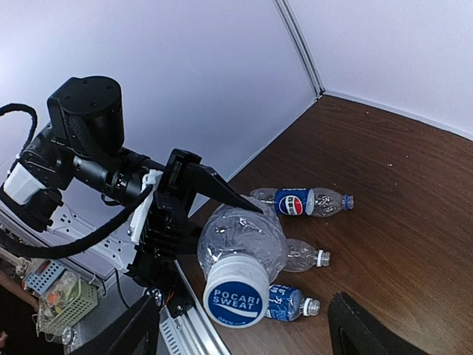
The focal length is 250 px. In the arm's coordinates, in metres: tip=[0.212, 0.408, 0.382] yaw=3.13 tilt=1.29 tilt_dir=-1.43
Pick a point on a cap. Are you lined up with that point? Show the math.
Cap: pixel (237, 288)
Where the gripper would land, going straight down: (255, 316)
Offset right in the image ≈ -0.004 m
Offset up in the image ≈ 0.012 m
Image right, in the arm's axes = (cos(yaw), sin(yaw)) = (cos(3.13), sin(3.13)) = (-1.000, 0.012)
Image up, in the arm's axes = (-sin(yaw), cos(yaw)) = (-0.012, -1.000)
Move = offset right · image right + offset up · image up = -0.004 · (-1.000, 0.012) + 0.012 · (-0.012, -1.000) = (0.004, -0.012) m
New position = tip + move = (0.212, 0.408) + (0.004, -0.012) = (0.216, 0.396) m
Length of the move = √(0.004² + (-0.012)²) = 0.013 m
Lined up (within 0.02 m)? 0.013 < 0.02, so yes
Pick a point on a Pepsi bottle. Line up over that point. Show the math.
Pepsi bottle: pixel (319, 201)
Where the gripper would land, going straight down: (255, 316)
Offset right in the image ≈ 0.018 m
Offset up in the image ≈ 0.300 m
Image right, in the arm's axes = (cos(yaw), sin(yaw)) = (cos(3.13), sin(3.13)) = (-1.000, 0.012)
Image up, in the arm's axes = (-sin(yaw), cos(yaw)) = (-0.012, -1.000)
Move = offset right · image right + offset up · image up = 0.018 · (-1.000, 0.012) + 0.300 · (-0.012, -1.000) = (-0.022, -0.300) m
New position = tip + move = (0.212, 0.408) + (-0.022, -0.300) = (0.190, 0.108) m
Length of the move = √((-0.022)² + (-0.300)²) = 0.301 m
Lined up already (within 0.02 m)? 0.301 ≥ 0.02, so no
